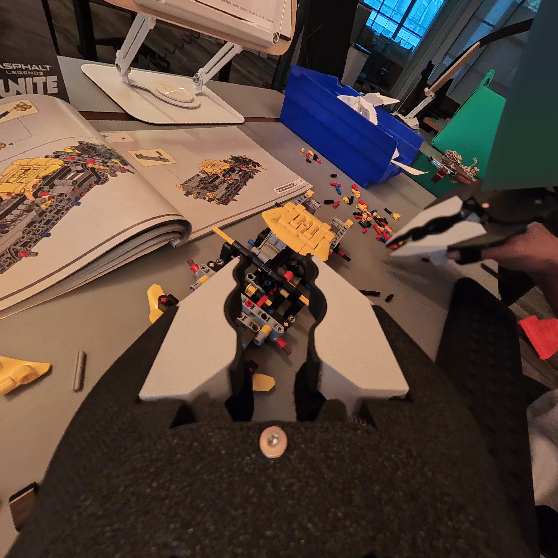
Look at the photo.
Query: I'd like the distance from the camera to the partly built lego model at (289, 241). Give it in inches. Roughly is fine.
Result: 8
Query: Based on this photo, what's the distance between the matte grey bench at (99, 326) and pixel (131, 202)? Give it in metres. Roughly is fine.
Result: 0.10
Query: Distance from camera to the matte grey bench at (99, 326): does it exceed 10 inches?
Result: nope
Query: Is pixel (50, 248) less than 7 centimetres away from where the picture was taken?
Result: nope
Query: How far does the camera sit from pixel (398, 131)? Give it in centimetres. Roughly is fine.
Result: 57
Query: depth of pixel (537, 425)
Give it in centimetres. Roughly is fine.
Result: 25
